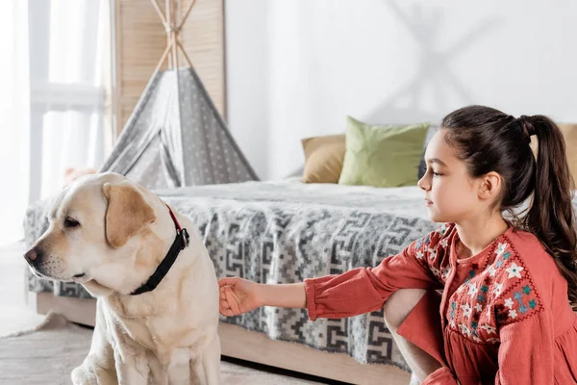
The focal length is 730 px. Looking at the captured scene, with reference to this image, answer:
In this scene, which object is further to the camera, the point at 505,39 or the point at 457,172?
the point at 505,39

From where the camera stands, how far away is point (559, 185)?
1.30 meters

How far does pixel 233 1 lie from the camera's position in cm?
495

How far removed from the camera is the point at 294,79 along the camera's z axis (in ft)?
15.2

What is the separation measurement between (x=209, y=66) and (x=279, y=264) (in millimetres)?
3118

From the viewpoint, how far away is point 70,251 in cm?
132

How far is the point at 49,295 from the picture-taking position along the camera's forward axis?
3.03 metres

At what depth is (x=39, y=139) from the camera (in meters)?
4.98

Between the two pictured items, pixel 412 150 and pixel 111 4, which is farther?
pixel 111 4

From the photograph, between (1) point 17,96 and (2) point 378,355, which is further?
(1) point 17,96

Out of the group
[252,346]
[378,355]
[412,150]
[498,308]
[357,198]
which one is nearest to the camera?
[498,308]

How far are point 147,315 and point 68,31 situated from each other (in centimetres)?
407

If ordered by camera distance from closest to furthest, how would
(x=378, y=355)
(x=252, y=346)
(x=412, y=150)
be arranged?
(x=378, y=355), (x=252, y=346), (x=412, y=150)

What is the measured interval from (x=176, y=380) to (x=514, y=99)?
273 cm

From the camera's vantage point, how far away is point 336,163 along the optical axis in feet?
12.6

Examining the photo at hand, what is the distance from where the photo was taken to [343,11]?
14.2 ft

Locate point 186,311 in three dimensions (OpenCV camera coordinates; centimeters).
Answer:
(-20, 23, 141)

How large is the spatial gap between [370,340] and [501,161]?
34.6 inches

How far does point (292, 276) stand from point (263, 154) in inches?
108

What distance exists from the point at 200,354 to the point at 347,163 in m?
2.34

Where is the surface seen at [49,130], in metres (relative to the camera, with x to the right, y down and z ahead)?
(-1.63, -0.42, 5.01)

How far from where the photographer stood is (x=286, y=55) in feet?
15.3

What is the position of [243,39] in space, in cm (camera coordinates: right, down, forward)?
(-30, -102, 492)
